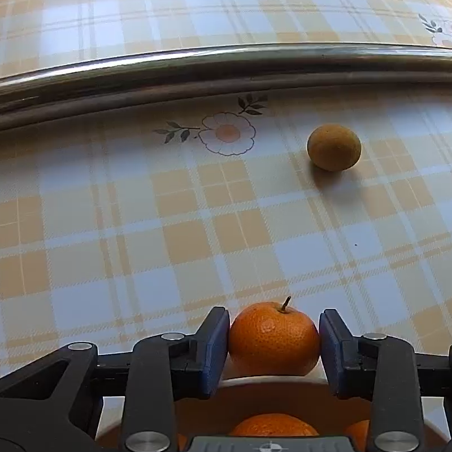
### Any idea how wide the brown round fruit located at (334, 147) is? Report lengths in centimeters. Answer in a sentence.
To grasp the brown round fruit located at (334, 147), the gripper must open about 3.0 cm.

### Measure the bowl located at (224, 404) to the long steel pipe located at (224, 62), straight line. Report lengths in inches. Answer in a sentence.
In the real scene, the bowl located at (224, 404) and the long steel pipe located at (224, 62) are separated by 6.7 in, point to point.

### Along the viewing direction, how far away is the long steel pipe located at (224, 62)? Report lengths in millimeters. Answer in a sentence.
From the viewpoint of this photo, the long steel pipe located at (224, 62) is 218 mm away.

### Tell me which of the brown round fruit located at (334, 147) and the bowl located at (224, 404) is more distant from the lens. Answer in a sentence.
From the camera's viewpoint, the farther of the brown round fruit located at (334, 147) and the bowl located at (224, 404) is the brown round fruit.

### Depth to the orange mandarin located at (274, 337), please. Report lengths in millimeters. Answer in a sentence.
The orange mandarin located at (274, 337) is at a depth of 139 mm.

